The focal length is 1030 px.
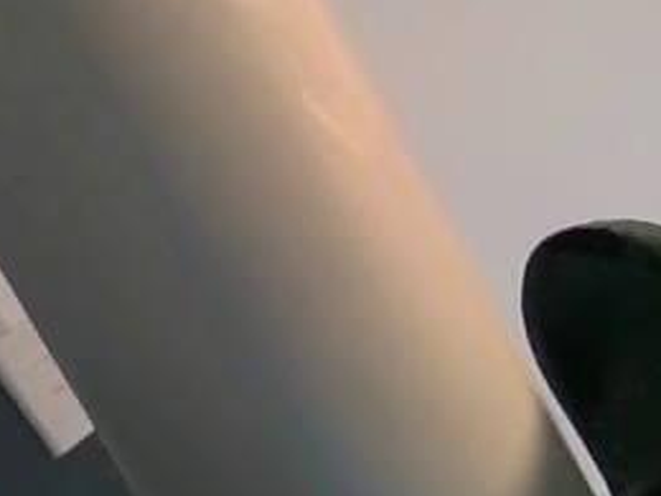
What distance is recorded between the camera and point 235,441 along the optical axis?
76 millimetres

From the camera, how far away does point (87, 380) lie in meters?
0.079

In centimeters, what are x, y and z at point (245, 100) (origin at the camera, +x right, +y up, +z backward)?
(-0.6, 1.1, -7.5)

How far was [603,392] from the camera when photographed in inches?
3.45

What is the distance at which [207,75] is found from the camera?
7.4cm

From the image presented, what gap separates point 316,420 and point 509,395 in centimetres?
1.7

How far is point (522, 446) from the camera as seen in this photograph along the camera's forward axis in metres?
0.082

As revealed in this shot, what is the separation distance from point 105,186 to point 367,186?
0.070 feet

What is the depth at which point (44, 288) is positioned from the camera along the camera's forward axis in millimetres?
78

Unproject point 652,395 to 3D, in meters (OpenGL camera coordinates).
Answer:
(0.023, -0.011, -0.083)

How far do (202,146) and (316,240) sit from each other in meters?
0.011

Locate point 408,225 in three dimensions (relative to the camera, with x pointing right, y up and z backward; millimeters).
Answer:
(6, 2, -85)

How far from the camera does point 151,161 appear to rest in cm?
7.3

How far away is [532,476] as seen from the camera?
81 millimetres

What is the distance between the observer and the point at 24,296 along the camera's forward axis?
0.079 metres
